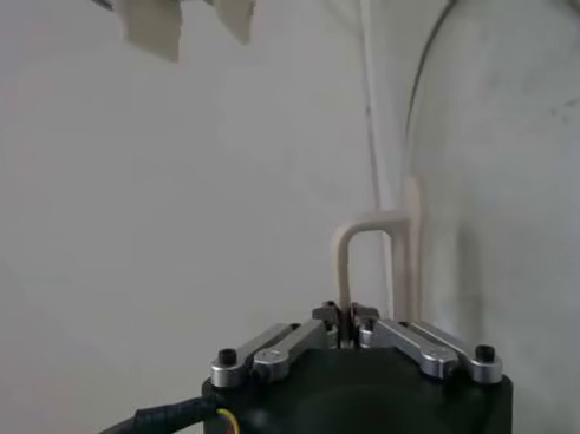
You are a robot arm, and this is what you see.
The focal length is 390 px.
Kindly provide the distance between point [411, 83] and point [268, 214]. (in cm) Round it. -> Around 35 cm, point to point.
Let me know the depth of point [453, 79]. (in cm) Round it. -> Close to 21 cm.
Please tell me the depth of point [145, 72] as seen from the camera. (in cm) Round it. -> 59 cm.
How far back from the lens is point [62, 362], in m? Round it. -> It's about 0.68 m away.
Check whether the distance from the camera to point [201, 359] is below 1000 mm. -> yes
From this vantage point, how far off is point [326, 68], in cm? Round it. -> Close to 56 cm.
